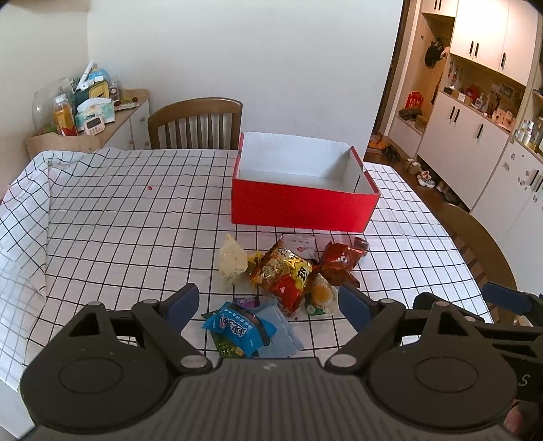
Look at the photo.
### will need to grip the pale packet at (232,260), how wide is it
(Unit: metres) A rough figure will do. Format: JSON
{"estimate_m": 0.04}

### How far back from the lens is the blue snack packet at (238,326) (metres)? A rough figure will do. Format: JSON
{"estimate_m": 0.30}

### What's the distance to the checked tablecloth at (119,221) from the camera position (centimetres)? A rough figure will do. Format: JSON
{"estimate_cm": 49}

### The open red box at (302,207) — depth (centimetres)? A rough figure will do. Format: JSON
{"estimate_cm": 47}

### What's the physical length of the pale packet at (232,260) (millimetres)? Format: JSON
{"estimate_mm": 81}

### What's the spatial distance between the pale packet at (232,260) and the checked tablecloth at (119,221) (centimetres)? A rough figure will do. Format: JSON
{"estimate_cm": 29}

